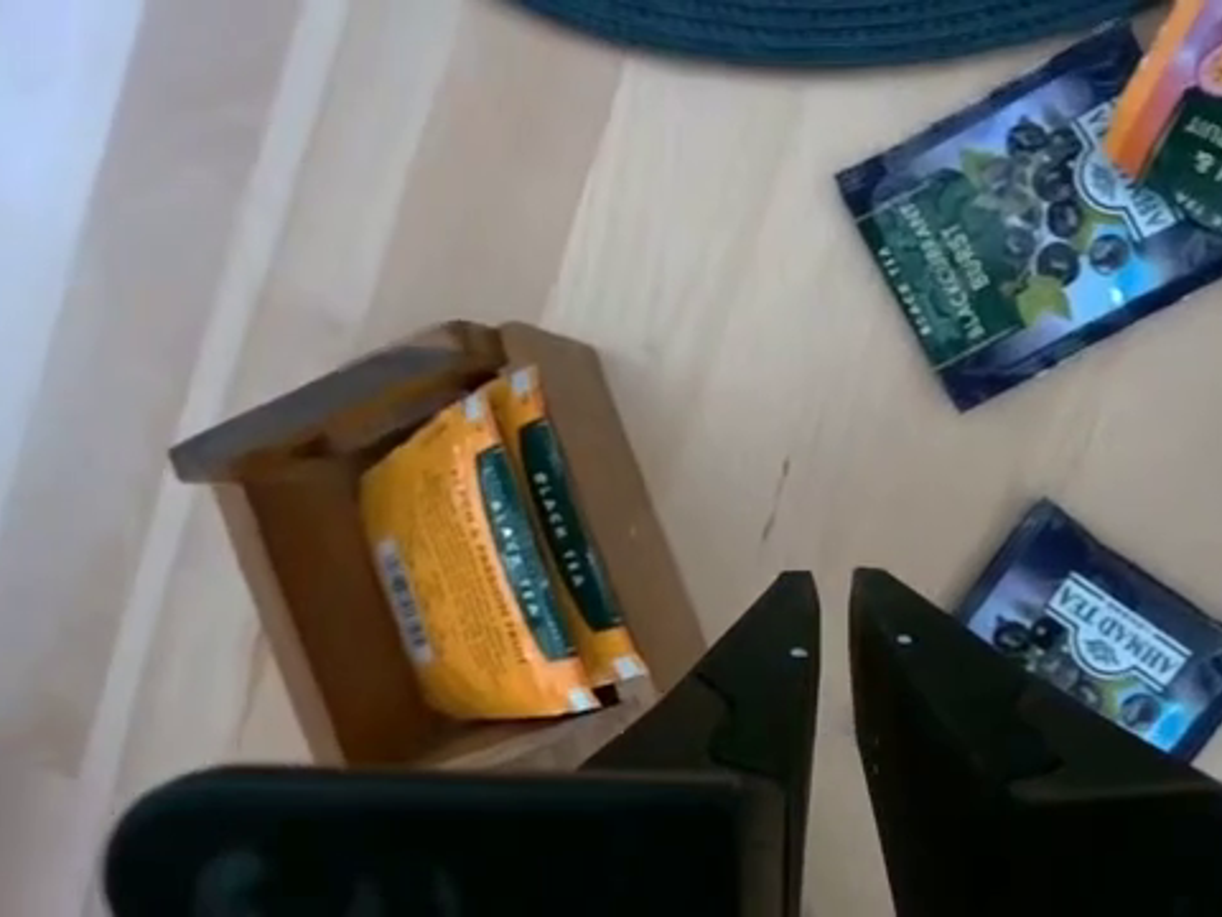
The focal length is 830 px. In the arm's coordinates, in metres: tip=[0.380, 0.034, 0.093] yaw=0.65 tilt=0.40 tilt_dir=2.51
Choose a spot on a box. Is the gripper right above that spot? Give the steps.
Box: at (281, 459)
Going straight down, the gripper lands at: (823, 558)
Error right in the picture: about -0.111 m
Error up in the picture: about 0.024 m
Picture right, in the arm's axes = (cos(yaw), sin(yaw)) = (cos(0.65), sin(0.65)) = (0.796, 0.605)
Picture up, in the arm's axes = (-sin(yaw), cos(yaw)) = (-0.605, 0.796)
Move = error right * picture right + error up * picture up = -0.111 * (0.796, 0.605) + 0.024 * (-0.605, 0.796) = (-0.103, -0.048) m
Goal = tip + move = (0.380, 0.034) + (-0.103, -0.048) = (0.277, -0.014) m
Distance to move = sqrt((-0.103)^2 + (-0.048)^2) = 0.114 m
Lined up (within 0.02 m)? 0.114 >= 0.02, so no
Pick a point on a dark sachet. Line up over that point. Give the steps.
Dark sachet: at (1113, 638)
Going straight down, the gripper lands at: (823, 558)
Error right in the picture: about 0.068 m
Error up in the picture: about -0.018 m
Picture right, in the arm's axes = (cos(yaw), sin(yaw)) = (cos(0.65), sin(0.65)) = (0.796, 0.605)
Picture up, in the arm's axes = (-sin(yaw), cos(yaw)) = (-0.605, 0.796)
Move = error right * picture right + error up * picture up = 0.068 * (0.796, 0.605) + (-0.018) * (-0.605, 0.796) = (0.065, 0.027) m
Goal = tip + move = (0.380, 0.034) + (0.065, 0.027) = (0.445, 0.061) m
Distance to move = sqrt(0.065^2 + 0.027^2) = 0.070 m
Already lined up (within 0.02 m)? 0.070 >= 0.02, so no
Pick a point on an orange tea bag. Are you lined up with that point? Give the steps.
Orange tea bag: at (462, 569)
Going straight down, the gripper lands at: (823, 558)
Error right in the picture: about -0.074 m
Error up in the picture: about 0.001 m
Picture right, in the arm's axes = (cos(yaw), sin(yaw)) = (cos(0.65), sin(0.65)) = (0.796, 0.605)
Picture up, in the arm's axes = (-sin(yaw), cos(yaw)) = (-0.605, 0.796)
Move = error right * picture right + error up * picture up = -0.074 * (0.796, 0.605) + 0.001 * (-0.605, 0.796) = (-0.060, -0.044) m
Goal = tip + move = (0.380, 0.034) + (-0.060, -0.044) = (0.320, -0.010) m
Distance to move = sqrt((-0.060)^2 + (-0.044)^2) = 0.074 m
Lined up (within 0.02 m)? 0.074 >= 0.02, so no
